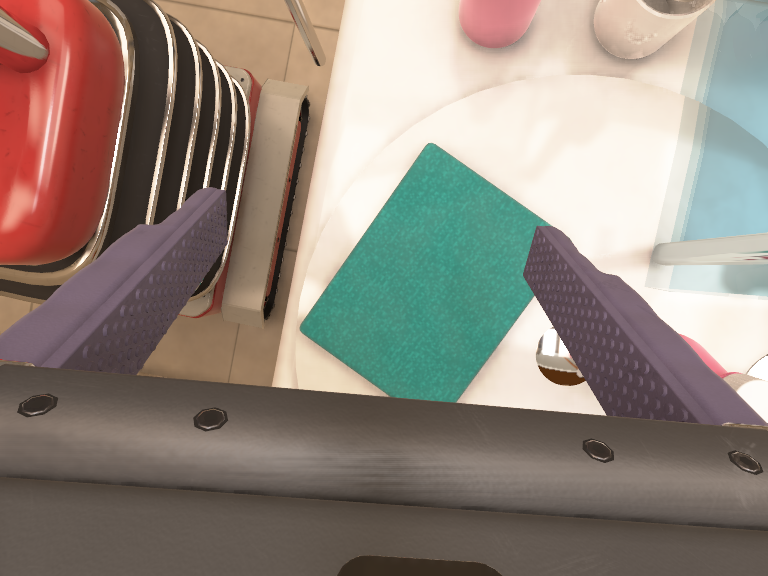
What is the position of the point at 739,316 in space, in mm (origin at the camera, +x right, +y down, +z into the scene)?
(300, 24, 412)

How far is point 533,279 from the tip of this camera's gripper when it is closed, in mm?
66

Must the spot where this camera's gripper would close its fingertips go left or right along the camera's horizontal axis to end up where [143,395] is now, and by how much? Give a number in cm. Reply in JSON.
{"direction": "left", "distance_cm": 3.5}

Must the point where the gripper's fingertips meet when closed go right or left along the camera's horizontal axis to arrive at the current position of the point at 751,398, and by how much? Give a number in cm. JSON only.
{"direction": "right", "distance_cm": 19.5}

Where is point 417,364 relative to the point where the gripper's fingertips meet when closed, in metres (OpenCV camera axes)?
(0.030, 0.088, 0.211)

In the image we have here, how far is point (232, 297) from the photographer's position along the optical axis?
3.923 feet

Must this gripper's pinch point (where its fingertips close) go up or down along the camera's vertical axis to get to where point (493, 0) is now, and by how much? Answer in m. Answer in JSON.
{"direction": "up", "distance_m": 0.186}

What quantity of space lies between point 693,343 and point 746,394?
0.232 ft

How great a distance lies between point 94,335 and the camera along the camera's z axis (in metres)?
0.10

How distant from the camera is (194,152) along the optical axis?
0.89m

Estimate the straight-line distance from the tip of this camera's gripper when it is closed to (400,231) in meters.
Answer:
0.21

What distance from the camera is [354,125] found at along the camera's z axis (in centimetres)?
44.0

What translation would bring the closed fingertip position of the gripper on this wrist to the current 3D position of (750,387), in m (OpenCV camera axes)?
(0.195, 0.075, 0.051)

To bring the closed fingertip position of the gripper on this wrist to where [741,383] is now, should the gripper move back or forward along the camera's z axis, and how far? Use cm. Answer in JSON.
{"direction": "forward", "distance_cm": 5.4}

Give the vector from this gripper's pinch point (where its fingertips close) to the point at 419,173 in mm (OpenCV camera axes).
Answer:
(31, -74, 205)

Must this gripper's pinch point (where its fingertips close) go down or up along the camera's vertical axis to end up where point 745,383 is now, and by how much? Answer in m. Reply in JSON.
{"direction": "down", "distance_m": 0.073}

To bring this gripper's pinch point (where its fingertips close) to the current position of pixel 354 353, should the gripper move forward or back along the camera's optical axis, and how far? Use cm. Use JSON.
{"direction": "forward", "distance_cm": 21.4}

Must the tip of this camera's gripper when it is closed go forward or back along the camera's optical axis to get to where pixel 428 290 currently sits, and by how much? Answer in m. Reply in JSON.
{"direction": "forward", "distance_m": 0.208}
